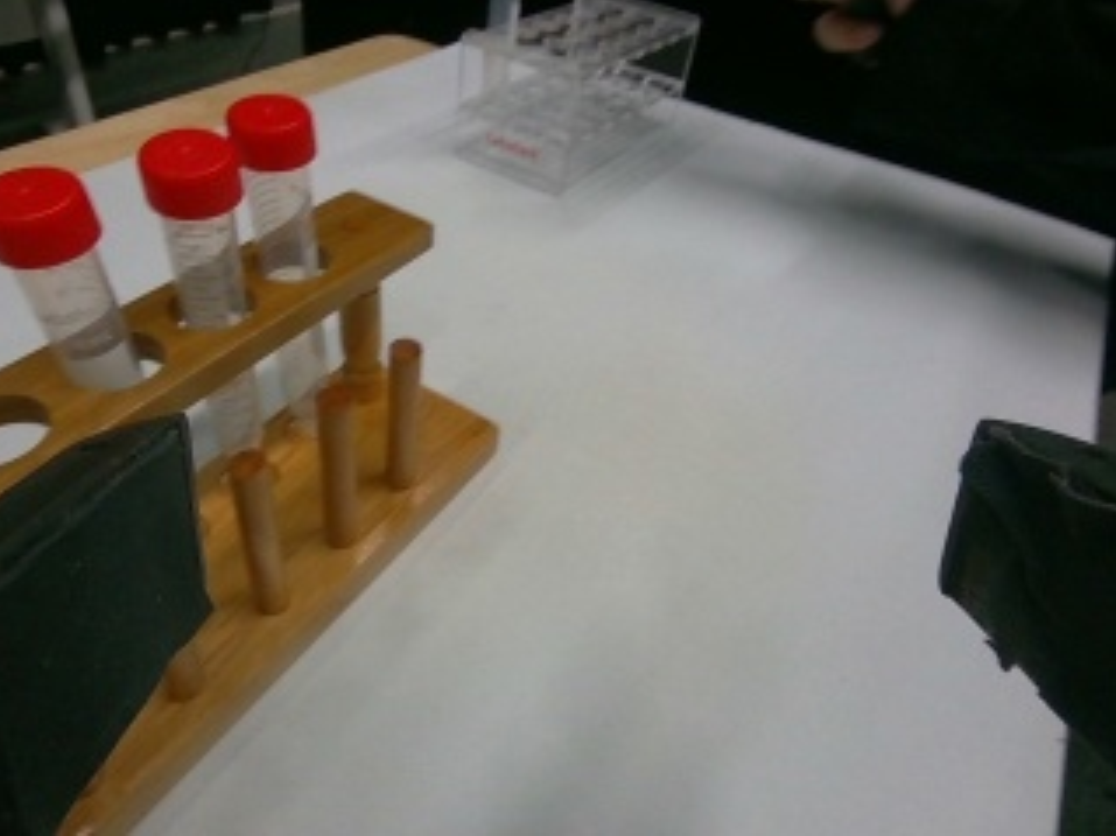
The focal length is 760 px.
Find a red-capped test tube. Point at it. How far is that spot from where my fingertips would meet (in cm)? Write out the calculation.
Where the fingertips would meet: at (564, 467), depth ≈ 11.4 cm
Red-capped test tube: at (33, 215), depth ≈ 14.1 cm
Ahead = object depth - fingertip depth = 14.1 - 11.4 = 2.7 cm
Right of the fingertips ≈ -9.7 cm
Down from the fingertips ≈ -4.5 cm
Straight-line distance = √(ahead² + right² + down²) = √(2.7² + (-9.7)² + (-4.5)²) = 11.0 cm
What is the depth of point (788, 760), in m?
0.212
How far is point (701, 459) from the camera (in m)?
0.299
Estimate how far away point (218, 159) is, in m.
0.163
